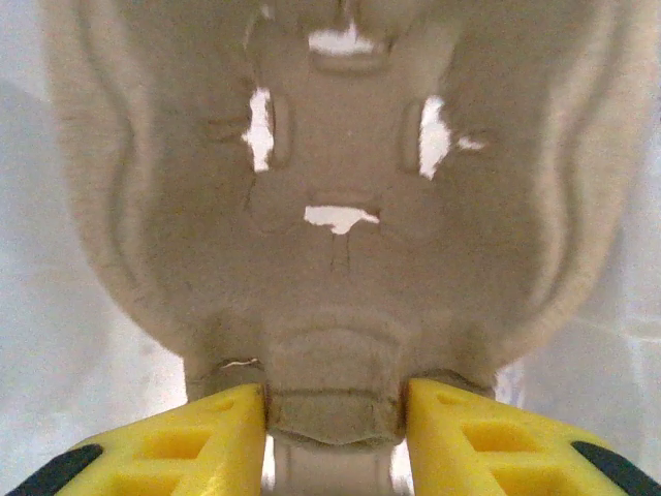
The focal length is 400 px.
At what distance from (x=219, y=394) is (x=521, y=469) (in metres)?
0.057

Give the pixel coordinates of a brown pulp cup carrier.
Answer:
(331, 207)

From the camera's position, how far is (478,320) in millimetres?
93

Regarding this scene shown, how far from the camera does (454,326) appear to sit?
93mm

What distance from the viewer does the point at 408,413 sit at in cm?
8.8

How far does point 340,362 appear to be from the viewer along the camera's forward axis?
0.285 ft

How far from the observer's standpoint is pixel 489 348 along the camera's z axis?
0.092 metres

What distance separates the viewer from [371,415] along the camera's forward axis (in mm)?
88

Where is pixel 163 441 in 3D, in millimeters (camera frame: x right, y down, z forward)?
(-30, 34, 70)

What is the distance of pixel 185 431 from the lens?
0.071 metres

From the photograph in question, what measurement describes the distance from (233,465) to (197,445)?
0.010 m

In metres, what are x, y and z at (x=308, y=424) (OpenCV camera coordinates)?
(-0.005, 0.038, 0.087)

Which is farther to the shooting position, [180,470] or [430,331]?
[430,331]

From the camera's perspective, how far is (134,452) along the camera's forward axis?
0.063 m

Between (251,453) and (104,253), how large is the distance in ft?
0.167

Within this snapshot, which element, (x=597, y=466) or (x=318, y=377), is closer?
(x=597, y=466)

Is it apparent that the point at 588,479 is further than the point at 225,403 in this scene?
No

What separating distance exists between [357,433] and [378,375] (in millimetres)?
13
